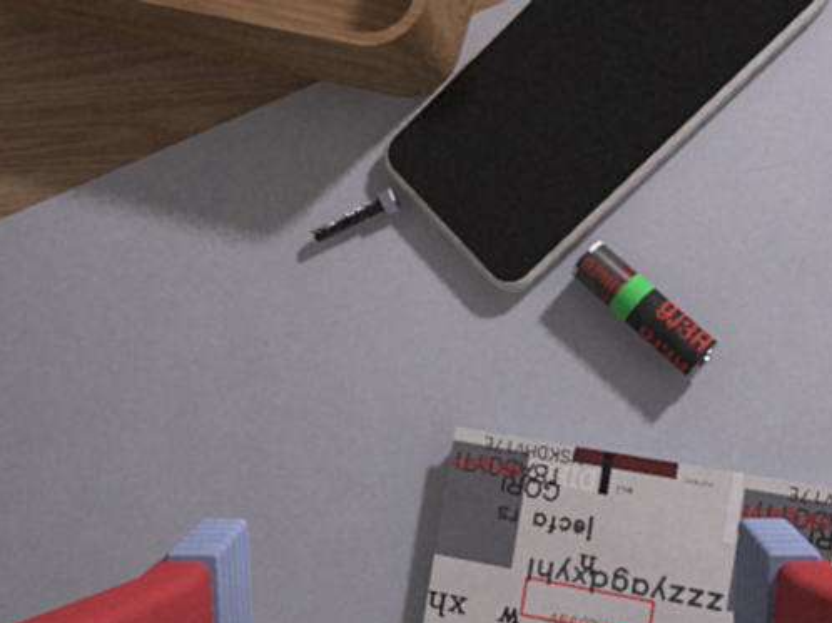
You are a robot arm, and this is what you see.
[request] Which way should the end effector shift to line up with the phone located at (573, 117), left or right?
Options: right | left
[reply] right
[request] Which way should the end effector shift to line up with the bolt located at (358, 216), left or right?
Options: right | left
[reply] left
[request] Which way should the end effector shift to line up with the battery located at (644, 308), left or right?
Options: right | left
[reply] right
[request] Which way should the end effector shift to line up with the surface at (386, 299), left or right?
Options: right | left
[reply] left
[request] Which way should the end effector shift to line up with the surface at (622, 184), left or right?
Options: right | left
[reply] right
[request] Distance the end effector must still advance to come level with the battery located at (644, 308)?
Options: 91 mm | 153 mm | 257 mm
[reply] 153 mm
